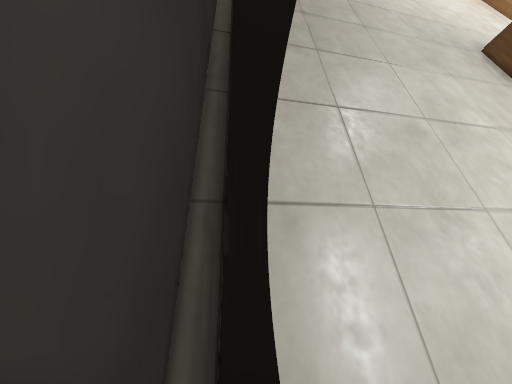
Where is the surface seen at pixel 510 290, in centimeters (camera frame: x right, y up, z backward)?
(94.4, -36.5, -67.0)

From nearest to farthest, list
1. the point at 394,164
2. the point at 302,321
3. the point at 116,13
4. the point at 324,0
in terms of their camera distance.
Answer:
the point at 116,13 → the point at 302,321 → the point at 394,164 → the point at 324,0

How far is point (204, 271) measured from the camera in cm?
52.6

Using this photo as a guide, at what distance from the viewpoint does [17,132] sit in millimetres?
101

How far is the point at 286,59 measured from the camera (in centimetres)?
114.9

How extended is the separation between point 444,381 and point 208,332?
26.40 inches

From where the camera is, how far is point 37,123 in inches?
4.38

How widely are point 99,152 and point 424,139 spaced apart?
4.597 feet

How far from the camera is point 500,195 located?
0.905 m

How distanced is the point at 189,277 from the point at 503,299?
1.096 m

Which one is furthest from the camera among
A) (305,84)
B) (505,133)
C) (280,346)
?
(505,133)

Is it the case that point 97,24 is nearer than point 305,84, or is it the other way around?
point 97,24

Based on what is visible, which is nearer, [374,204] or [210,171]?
[210,171]

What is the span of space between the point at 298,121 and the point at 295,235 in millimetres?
575

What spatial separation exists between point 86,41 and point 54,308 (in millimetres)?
206

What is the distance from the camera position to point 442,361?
1.724ft

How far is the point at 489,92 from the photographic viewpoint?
146.0 cm

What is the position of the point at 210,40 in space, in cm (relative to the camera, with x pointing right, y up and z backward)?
(-26.1, 87.1, -103.8)

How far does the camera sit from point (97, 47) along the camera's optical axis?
15.9 cm

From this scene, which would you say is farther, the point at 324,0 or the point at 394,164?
the point at 324,0

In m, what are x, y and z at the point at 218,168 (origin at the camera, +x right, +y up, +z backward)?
(-0.144, 0.090, -0.693)

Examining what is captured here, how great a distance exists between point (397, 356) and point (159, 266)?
689 millimetres

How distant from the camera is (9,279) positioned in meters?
0.100
